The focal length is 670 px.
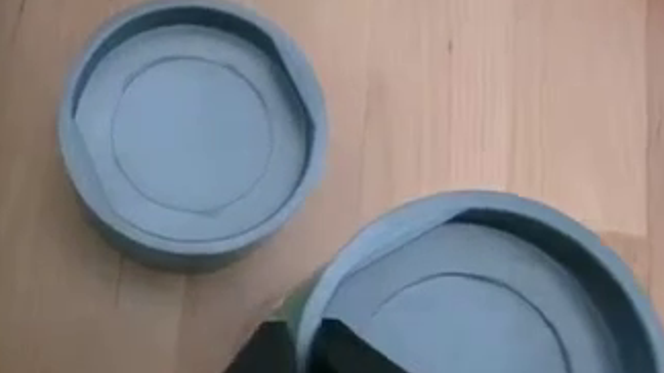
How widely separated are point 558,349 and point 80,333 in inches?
4.47

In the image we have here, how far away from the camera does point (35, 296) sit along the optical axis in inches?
6.35

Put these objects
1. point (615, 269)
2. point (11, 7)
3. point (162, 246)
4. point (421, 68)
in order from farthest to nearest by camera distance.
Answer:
point (421, 68) > point (11, 7) > point (162, 246) > point (615, 269)

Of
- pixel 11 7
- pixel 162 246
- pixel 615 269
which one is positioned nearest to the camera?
pixel 615 269

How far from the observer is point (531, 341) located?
115mm

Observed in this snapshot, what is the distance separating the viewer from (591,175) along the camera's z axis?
8.70 inches

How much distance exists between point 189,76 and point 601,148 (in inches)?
5.35

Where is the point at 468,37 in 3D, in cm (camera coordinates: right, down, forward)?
(4.2, -4.6, 22.3)

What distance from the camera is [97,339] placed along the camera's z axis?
0.163 m

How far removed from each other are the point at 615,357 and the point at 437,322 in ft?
0.102

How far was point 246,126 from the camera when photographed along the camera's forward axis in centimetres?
16.3

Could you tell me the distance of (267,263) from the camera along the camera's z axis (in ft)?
0.597

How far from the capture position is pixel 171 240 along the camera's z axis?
0.477 ft

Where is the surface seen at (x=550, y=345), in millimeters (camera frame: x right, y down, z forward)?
(36, 27, 116)

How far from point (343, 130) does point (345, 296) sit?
0.097 metres

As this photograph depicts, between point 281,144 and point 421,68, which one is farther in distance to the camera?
point 421,68

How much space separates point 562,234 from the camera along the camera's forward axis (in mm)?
114

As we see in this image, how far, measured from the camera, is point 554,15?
0.235m

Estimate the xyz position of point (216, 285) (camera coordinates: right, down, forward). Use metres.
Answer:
(-0.032, 0.027, 0.176)

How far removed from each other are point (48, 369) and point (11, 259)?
0.101 feet

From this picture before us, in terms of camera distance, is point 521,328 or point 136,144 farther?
point 136,144

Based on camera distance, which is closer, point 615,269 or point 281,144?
point 615,269

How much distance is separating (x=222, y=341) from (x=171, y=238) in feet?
0.129
